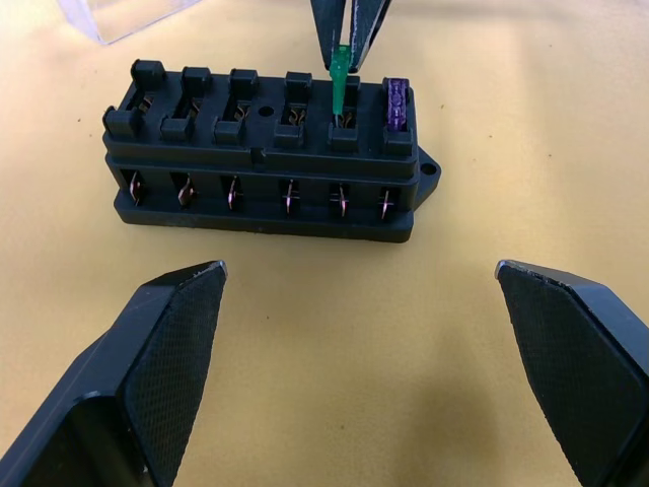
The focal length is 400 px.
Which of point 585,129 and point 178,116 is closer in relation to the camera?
point 178,116

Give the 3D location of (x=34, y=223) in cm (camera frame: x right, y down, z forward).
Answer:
(-9.5, -0.6, 13.1)

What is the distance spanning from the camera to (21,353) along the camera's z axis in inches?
4.20

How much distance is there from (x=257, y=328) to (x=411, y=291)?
0.149 ft

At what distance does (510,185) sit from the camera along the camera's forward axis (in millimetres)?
139

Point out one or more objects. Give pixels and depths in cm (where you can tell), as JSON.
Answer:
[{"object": "black fuse box", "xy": [266, 152], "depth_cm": 11.1}, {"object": "clear cover", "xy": [123, 15]}, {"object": "purple fuse", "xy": [398, 101], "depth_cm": 11.2}]

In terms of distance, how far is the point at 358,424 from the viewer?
0.097 m

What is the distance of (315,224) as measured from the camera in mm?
121

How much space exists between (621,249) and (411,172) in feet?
0.240

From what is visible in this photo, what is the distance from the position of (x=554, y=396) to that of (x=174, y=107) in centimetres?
12.1

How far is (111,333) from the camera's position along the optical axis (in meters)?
0.065

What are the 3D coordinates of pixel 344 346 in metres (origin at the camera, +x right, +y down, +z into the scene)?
(0.006, 0.028, 0.108)

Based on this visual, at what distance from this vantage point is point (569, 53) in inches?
7.21

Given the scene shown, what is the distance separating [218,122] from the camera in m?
0.111

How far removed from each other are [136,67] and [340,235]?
3.17 inches

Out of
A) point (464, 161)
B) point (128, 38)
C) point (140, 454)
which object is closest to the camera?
point (140, 454)

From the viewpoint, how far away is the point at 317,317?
0.369ft

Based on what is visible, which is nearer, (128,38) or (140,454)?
(140,454)
